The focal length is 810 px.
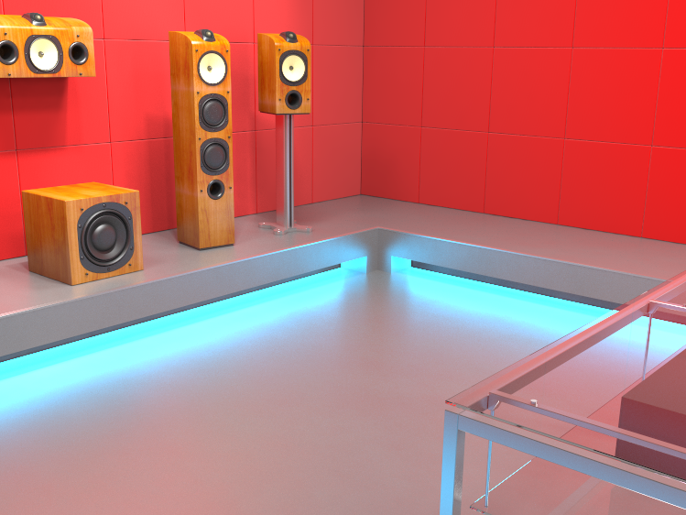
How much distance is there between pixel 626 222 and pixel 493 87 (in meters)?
1.13

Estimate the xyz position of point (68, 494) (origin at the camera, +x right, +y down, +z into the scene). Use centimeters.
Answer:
(-77, 66, 226)

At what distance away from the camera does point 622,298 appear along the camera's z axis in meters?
3.75

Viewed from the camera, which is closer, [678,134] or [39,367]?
[39,367]

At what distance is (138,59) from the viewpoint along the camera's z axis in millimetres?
4174

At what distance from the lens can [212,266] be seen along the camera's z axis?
3727mm

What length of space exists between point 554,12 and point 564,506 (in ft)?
12.4

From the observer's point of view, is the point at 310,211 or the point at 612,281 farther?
the point at 310,211

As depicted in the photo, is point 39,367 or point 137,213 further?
point 137,213

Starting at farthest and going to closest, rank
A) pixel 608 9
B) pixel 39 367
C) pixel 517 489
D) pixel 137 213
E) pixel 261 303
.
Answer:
pixel 608 9
pixel 261 303
pixel 137 213
pixel 39 367
pixel 517 489

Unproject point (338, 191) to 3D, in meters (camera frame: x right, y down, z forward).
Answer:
(-0.03, -0.45, 5.53)

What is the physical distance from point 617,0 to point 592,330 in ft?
10.8

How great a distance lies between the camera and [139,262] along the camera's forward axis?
3632 mm

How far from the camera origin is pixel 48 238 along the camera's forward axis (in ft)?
11.3

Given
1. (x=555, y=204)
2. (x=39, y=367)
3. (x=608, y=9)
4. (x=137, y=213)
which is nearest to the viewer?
(x=39, y=367)

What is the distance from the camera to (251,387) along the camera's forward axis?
3.01 meters

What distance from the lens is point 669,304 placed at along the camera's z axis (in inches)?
68.3

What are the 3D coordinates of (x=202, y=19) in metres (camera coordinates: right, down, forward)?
(-0.76, -1.28, 4.44)

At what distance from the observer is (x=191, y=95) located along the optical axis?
3860mm

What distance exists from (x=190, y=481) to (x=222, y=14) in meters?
2.97

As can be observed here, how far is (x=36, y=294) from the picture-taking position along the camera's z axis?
3.27 meters

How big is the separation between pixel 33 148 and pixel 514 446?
3.25m

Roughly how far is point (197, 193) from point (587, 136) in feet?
7.20
